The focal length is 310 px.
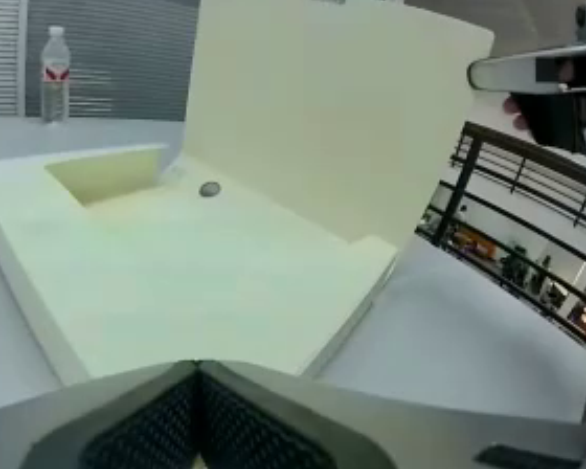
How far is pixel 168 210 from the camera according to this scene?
328mm

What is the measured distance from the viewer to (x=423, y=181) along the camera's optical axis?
30.4cm

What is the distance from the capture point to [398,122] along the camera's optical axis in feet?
0.984

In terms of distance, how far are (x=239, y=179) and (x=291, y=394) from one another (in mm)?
350

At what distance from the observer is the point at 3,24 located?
661 mm

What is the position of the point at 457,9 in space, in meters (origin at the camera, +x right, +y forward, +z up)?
(2.103, 3.238, 2.554)

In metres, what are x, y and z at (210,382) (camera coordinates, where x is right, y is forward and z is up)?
(-0.025, 0.095, -0.048)

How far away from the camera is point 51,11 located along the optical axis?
762mm

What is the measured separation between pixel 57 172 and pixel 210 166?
0.215 meters

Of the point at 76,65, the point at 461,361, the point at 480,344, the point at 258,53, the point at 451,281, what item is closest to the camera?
the point at 461,361

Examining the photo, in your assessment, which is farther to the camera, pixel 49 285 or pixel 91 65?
pixel 91 65

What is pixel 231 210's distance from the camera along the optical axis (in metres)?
0.363

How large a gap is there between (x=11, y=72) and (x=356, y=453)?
1392mm

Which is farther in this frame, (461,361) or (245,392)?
(461,361)

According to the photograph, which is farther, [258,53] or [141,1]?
[141,1]

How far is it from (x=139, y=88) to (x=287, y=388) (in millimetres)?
1405

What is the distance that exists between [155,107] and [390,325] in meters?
1.343

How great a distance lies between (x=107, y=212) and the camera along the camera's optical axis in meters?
0.295

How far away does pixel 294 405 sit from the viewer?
8.0cm

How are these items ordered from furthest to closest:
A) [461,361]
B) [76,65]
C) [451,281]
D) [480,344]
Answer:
[76,65] → [451,281] → [480,344] → [461,361]

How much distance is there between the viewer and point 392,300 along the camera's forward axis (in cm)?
31.4

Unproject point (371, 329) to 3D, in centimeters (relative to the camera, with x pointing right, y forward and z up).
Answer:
(6.6, 26.5, -7.8)

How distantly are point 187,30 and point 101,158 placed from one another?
1202 millimetres
